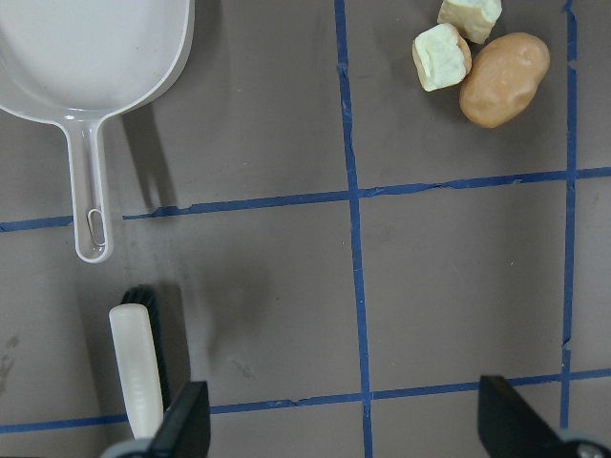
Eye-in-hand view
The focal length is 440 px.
1. Rejecting the object shown higher in the frame, which of the brush handle at pixel column 130, row 324 or the dustpan handle at pixel column 83, row 134 would be chosen?
the brush handle
2. Scanning the image from right to left, would you reach the brush handle at pixel column 130, row 324 after or before the gripper?
after
3. Suppose the gripper picks items starting from the bottom of the frame and working up. Which of the dustpan handle at pixel column 83, row 134 or the brush handle at pixel column 130, row 324 does it pick first?
the brush handle
4. If the robot's rightward approach in the camera view was meant to end in line with the brush handle at pixel column 130, row 324, which error did it make, stopped short or overshot?
overshot
